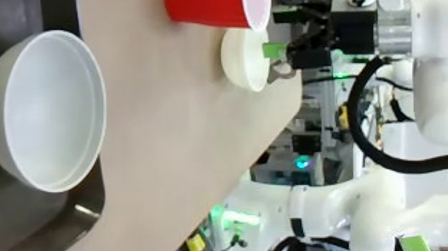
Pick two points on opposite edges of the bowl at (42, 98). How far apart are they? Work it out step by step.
Physical span ≈ 11.0 cm
Opposite edges: (43, 33), (43, 190)
Span in the image = 190 - 33 = 157 px
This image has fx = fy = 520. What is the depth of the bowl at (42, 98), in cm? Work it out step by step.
Distance from the camera = focal length × physical span / span in the image = 520 × 11.0 / 157 = 36.4 cm
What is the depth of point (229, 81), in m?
0.796
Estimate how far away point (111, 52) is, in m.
0.518
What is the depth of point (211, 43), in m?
0.744
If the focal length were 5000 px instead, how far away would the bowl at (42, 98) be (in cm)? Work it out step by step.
Distance from the camera = focal length × physical span / span in the image = 5000 × 11.0 / 157 = 350.3 cm
